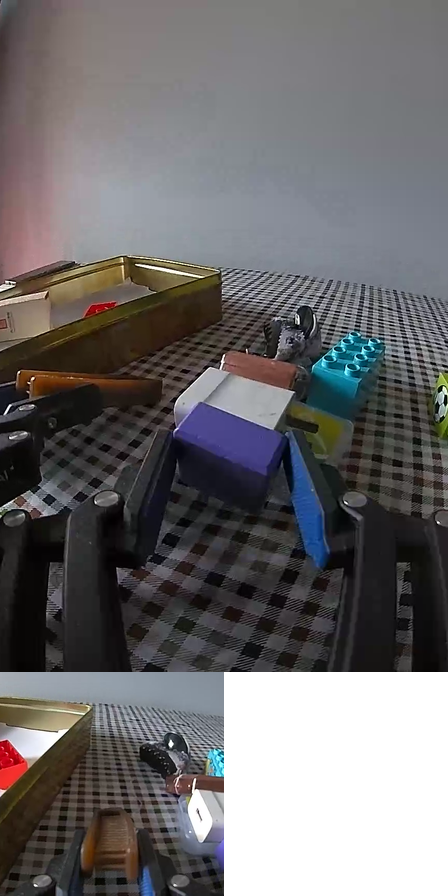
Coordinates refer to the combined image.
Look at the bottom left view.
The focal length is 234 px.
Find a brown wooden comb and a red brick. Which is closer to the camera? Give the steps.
Brown wooden comb: pixel (110, 845), depth ≈ 10.1 cm
Red brick: pixel (4, 758), depth ≈ 20.3 cm
Compare the depths: 10.1 < 20.3
Answer: brown wooden comb
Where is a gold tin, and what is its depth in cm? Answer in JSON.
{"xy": [41, 780], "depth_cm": 16.5}
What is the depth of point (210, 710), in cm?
56.5
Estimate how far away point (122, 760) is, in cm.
28.2
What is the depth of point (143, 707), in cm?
52.3
